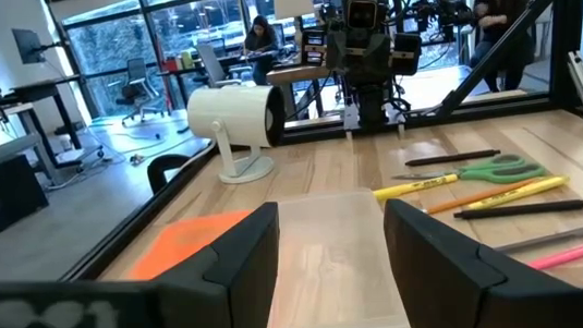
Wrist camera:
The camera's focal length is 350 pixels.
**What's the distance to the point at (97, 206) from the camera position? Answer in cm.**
303.0 cm

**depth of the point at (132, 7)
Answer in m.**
4.603 m

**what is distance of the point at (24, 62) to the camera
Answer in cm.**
373.5 cm

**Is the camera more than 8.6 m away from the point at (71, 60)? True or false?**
false

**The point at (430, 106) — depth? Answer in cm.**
78.2 cm

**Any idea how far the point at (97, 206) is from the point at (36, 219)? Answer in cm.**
50.2 cm

